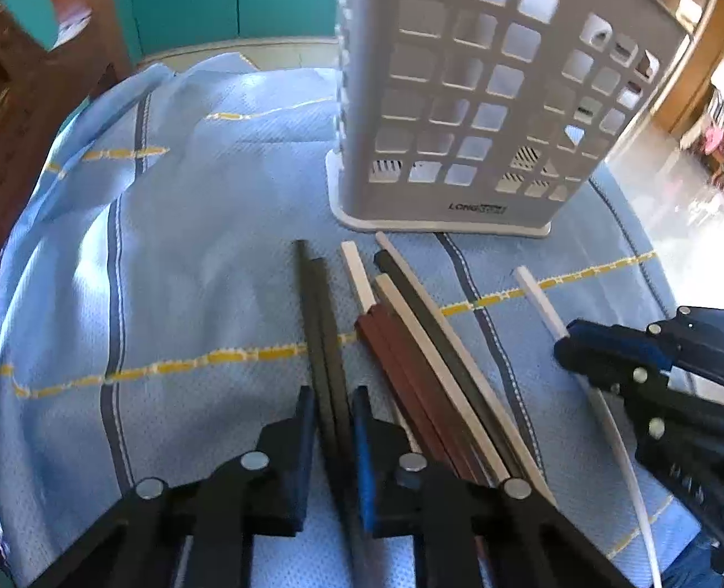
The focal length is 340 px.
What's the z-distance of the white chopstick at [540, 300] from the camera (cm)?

16.1 cm.

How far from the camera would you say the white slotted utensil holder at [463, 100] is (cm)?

10.4 cm.

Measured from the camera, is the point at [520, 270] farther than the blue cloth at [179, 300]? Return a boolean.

True

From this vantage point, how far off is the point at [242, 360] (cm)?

12.1 cm.

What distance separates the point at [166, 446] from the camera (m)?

0.100 m.

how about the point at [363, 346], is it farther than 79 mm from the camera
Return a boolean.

True

